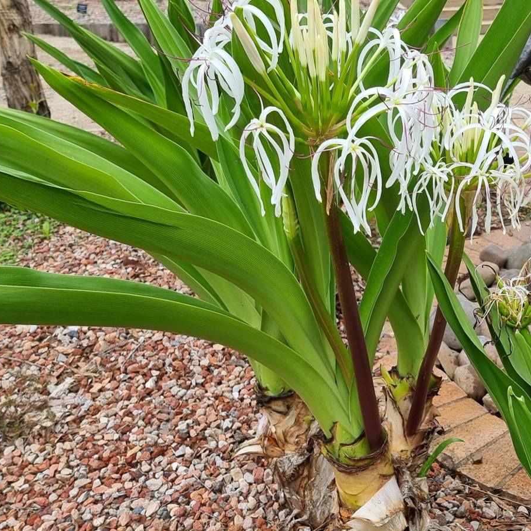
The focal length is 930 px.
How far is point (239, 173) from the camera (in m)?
1.690
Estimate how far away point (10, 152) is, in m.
1.231
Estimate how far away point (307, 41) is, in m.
1.089
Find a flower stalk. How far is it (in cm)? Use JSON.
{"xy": [353, 329], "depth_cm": 140.7}
